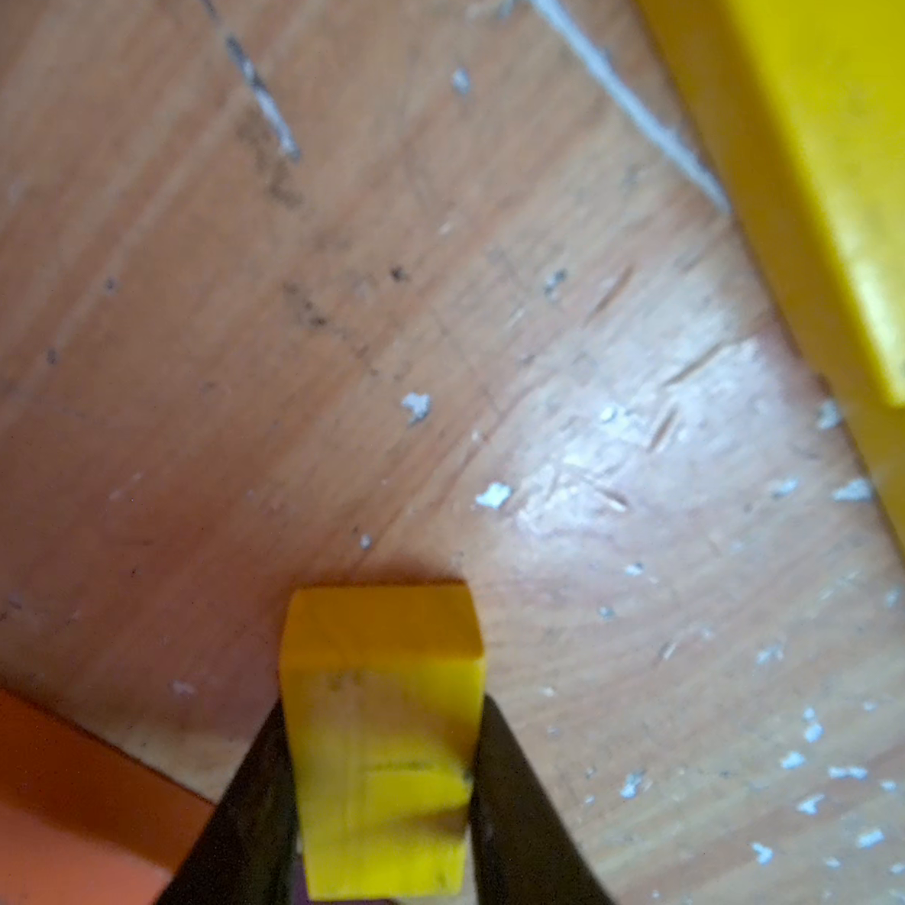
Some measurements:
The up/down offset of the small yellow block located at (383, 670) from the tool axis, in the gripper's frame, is 0.028 meters up.
